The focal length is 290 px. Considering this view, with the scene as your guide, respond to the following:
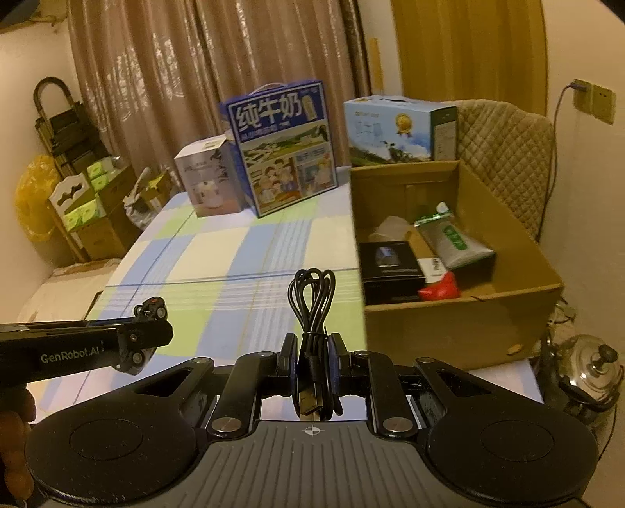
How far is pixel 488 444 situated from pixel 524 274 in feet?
1.09

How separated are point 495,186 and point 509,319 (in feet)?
2.23

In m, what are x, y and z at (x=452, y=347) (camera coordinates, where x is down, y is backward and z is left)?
(0.078, -0.267, -0.144)

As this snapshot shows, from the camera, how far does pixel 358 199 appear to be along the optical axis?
52.4 cm

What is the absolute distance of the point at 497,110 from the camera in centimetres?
61.0

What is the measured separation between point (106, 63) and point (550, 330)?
97.43 inches

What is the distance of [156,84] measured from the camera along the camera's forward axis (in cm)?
133.0

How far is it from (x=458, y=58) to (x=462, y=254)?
613 mm

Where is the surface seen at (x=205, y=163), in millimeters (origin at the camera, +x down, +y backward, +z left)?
(-252, -626, 248)

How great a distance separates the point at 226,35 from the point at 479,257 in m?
1.65

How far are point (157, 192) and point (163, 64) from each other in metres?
0.87

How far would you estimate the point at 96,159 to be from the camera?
1.56m

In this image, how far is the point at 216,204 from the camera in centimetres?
70.3

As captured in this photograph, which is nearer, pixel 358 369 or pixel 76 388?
pixel 358 369

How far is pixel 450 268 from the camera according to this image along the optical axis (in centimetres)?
37.7

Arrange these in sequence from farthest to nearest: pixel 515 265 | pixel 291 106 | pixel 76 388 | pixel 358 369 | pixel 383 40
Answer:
1. pixel 383 40
2. pixel 291 106
3. pixel 76 388
4. pixel 515 265
5. pixel 358 369

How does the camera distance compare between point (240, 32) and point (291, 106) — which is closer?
point (291, 106)

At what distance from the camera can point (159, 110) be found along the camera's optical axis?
1446 millimetres

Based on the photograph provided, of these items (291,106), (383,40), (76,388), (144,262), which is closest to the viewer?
(76,388)

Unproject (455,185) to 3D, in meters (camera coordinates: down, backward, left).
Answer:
(-0.159, -0.483, -0.269)

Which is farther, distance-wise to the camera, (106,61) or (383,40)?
(106,61)

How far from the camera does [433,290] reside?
32.9 centimetres

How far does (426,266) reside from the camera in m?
0.41
